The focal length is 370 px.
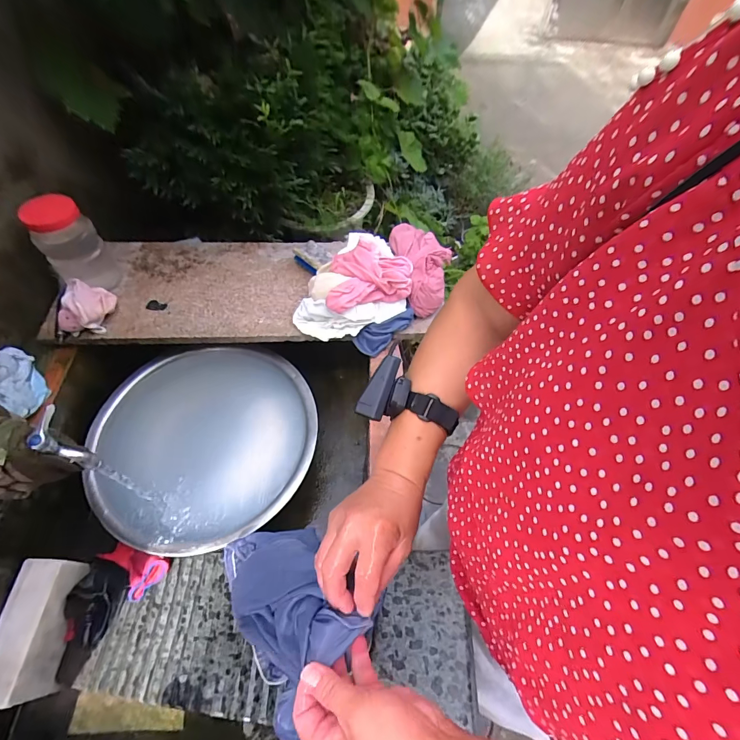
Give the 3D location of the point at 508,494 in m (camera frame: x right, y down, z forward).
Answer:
(0.096, 0.087, 0.258)

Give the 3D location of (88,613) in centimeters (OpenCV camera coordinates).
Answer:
(-48.4, 41.9, 61.2)

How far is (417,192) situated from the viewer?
1.759 metres

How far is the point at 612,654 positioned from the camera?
177 mm

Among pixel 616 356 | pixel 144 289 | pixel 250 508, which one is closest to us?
pixel 616 356

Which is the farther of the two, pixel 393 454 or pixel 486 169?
pixel 486 169

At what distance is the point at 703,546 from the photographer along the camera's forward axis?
0.469 ft

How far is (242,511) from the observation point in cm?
68.3

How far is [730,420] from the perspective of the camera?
0.483 ft

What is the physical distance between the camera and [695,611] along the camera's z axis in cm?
14.7

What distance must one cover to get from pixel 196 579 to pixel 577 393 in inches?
26.20

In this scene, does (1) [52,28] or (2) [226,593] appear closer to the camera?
(2) [226,593]

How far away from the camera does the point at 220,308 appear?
0.801 meters

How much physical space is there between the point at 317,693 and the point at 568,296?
344 mm

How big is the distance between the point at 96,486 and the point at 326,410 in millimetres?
490

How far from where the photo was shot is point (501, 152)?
1.934m

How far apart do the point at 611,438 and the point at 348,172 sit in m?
1.166

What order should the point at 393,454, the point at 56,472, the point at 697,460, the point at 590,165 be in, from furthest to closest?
1. the point at 56,472
2. the point at 393,454
3. the point at 590,165
4. the point at 697,460

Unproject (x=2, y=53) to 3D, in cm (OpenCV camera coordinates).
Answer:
(-73.3, -62.9, 76.8)

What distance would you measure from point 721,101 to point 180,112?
97.1 cm

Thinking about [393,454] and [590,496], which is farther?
[393,454]

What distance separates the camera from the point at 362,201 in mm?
1172

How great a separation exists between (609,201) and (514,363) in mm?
114
